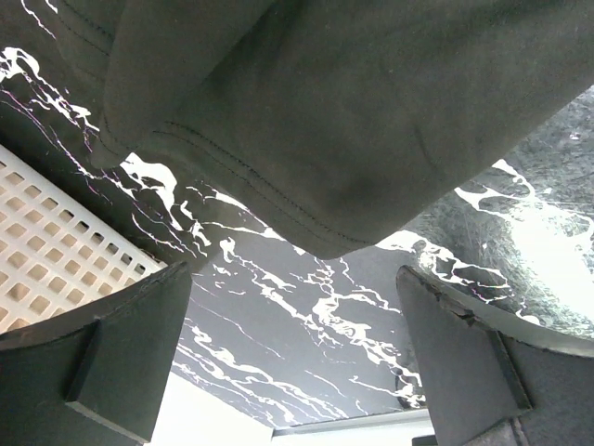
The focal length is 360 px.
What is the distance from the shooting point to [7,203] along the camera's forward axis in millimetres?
185

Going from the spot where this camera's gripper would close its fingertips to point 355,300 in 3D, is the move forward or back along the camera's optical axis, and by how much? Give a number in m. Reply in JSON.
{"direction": "forward", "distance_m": 0.087}

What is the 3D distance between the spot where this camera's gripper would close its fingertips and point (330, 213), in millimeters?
30

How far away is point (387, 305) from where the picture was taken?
0.232m

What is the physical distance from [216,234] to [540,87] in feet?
0.578

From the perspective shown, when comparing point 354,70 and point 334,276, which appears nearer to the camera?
point 354,70

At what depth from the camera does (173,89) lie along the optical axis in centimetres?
12.5

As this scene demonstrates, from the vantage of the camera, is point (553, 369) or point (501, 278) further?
point (501, 278)

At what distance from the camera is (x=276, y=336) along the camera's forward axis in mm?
292

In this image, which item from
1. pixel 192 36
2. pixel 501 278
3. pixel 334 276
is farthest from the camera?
pixel 334 276

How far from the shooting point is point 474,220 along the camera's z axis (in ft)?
0.569

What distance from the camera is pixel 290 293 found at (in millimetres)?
247

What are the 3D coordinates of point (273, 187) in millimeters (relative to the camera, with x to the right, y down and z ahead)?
(-11, -17, 157)

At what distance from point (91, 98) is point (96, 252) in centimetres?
8.7

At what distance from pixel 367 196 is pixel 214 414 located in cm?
39.6

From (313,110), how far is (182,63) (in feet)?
0.151

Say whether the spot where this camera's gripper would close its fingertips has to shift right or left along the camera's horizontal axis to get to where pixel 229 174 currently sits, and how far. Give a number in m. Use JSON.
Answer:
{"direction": "left", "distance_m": 0.029}

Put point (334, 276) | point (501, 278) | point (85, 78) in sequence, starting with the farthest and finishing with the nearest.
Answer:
1. point (334, 276)
2. point (501, 278)
3. point (85, 78)

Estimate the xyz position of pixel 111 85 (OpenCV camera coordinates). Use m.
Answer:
(-0.069, -0.052, 0.132)

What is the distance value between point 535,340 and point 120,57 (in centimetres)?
14.6

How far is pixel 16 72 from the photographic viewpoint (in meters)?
0.177

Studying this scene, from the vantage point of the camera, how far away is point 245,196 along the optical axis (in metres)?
0.170

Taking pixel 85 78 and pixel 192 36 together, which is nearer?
pixel 192 36

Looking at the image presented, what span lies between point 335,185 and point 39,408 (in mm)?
113

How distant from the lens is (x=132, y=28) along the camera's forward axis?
116 millimetres

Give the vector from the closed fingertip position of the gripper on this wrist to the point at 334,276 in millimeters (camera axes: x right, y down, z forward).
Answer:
(24, 12, 76)

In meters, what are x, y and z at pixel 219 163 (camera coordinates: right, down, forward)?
(-0.036, -0.028, 0.164)
